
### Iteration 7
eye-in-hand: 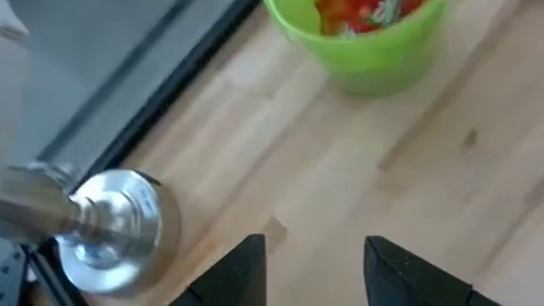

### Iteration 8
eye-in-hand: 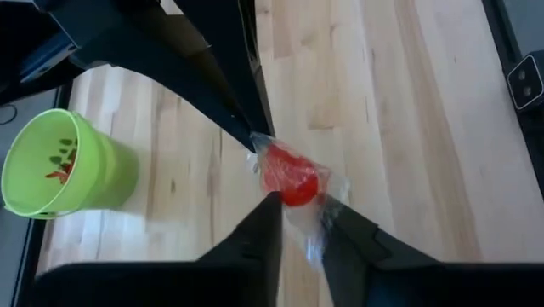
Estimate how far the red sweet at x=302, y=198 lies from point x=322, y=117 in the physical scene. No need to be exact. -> 28 centimeters.
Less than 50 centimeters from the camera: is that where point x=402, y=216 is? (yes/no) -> Yes.
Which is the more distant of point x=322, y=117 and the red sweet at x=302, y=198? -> Point x=322, y=117.
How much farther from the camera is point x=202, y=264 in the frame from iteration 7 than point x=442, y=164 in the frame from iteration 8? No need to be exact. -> 10 centimeters.
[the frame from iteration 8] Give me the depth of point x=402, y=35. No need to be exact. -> 36 centimeters.
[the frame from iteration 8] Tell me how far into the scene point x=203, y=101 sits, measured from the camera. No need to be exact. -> 11 centimeters.
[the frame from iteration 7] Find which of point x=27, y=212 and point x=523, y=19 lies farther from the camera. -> Point x=523, y=19.
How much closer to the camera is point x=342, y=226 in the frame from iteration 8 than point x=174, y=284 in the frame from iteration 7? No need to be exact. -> 34 centimeters.
